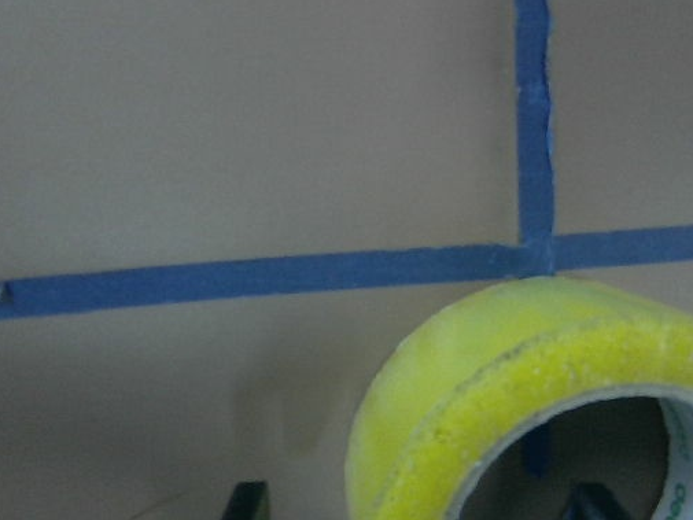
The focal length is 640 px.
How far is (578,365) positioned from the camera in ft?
0.402

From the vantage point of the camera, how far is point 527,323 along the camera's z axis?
0.439ft

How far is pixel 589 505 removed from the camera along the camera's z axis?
0.131 m

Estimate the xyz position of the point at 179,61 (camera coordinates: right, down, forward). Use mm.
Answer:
(-40, -47, 156)

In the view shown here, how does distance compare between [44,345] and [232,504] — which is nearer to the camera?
[232,504]

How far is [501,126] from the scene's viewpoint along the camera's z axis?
0.162 meters

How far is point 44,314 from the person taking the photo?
164 millimetres

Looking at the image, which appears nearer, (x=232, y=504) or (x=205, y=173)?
(x=232, y=504)

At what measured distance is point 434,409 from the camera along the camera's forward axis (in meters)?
0.128

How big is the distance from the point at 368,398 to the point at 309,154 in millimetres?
65

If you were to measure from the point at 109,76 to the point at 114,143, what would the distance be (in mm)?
16

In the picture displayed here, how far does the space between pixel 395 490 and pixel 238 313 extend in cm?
6.4

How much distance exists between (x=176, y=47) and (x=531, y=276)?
106 millimetres

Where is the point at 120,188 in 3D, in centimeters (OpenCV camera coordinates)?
(-5.5, -1.7, 16.0)

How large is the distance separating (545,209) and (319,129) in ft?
0.204

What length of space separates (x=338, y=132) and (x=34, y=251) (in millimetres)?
80

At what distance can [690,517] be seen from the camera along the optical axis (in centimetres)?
16.8

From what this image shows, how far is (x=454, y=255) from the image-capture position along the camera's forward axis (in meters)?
0.167

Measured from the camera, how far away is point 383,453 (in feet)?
0.460

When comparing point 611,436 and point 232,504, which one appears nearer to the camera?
point 232,504

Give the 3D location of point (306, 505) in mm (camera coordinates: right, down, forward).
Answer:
(-11, 68, 177)
